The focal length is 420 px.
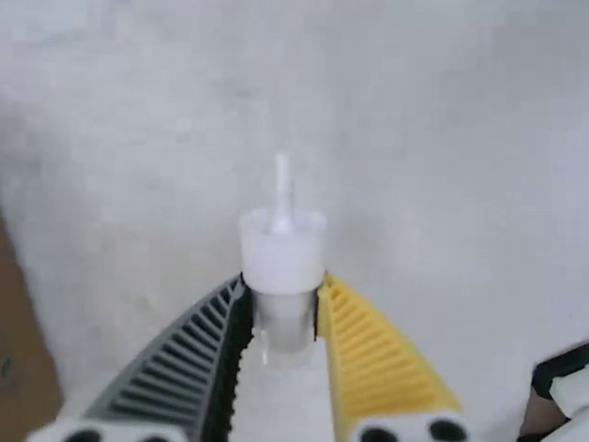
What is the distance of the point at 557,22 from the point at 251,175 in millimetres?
111

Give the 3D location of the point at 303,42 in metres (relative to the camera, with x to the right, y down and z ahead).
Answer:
(0.003, -0.058, 0.139)

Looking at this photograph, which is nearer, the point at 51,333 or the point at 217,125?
the point at 217,125

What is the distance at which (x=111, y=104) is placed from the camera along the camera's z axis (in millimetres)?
151

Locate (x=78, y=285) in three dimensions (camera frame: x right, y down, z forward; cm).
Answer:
(-9.2, 2.8, 18.1)

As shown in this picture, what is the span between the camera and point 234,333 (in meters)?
0.11

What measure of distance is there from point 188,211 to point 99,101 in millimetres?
49

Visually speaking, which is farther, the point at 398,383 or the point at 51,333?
the point at 51,333

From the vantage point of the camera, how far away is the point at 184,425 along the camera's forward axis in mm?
78

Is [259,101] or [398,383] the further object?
[259,101]

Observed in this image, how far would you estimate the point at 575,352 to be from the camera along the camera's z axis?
180 mm

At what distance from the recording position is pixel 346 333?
10.6 centimetres

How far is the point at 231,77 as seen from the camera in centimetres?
14.5

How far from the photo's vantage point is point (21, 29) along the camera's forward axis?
14.4cm

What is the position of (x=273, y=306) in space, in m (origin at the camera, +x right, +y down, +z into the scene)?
(-0.006, 0.024, 0.120)

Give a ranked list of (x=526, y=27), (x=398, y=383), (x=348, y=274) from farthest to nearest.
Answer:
(x=348, y=274) > (x=526, y=27) > (x=398, y=383)

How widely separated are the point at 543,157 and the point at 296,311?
103 mm

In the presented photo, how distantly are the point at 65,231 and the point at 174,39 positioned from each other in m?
0.09

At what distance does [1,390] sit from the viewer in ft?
0.52

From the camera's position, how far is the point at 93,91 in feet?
0.49

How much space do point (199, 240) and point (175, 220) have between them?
0.040ft

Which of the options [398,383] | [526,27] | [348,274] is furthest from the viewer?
[348,274]

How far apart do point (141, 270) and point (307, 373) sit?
8.6 cm
